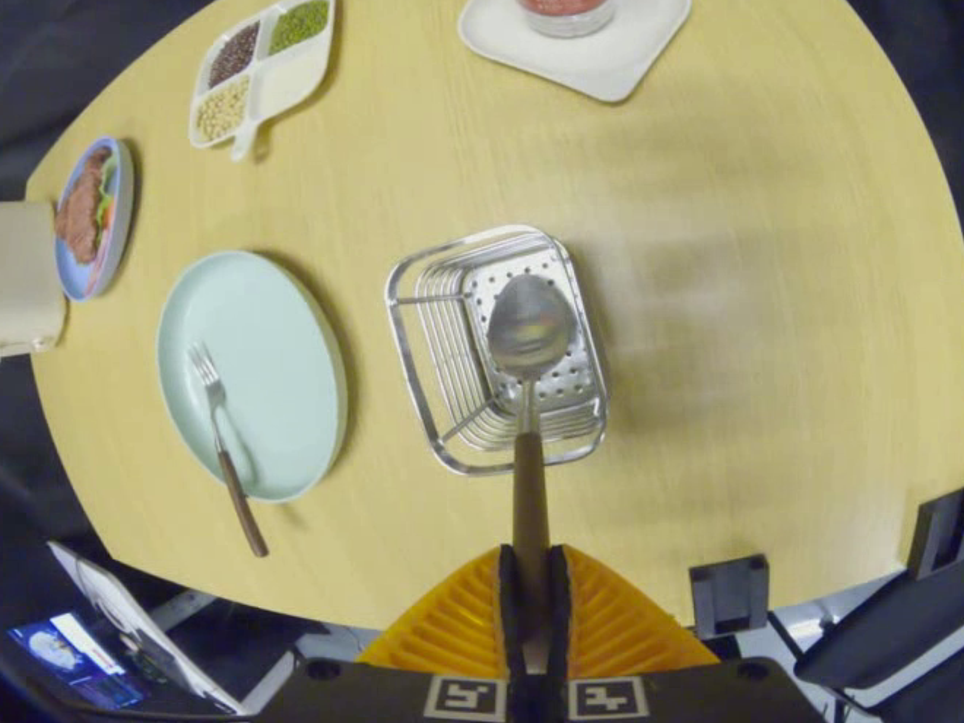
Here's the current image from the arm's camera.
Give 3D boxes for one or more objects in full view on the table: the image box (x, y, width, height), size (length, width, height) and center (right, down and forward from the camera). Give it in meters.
- light green plate: [156, 251, 190, 251], [0.201, 0.197, 0.019], [-0.184, 0.017, 0.320] m

